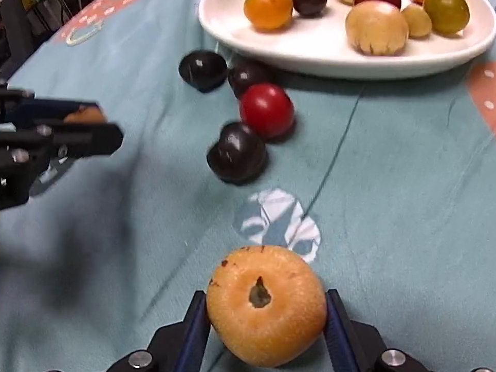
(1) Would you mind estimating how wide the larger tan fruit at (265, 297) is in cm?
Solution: 4.0 cm
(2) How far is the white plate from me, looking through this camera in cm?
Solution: 23.6 cm
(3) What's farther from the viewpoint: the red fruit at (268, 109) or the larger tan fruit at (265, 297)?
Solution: The red fruit
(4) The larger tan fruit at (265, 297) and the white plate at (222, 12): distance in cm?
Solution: 25.1 cm
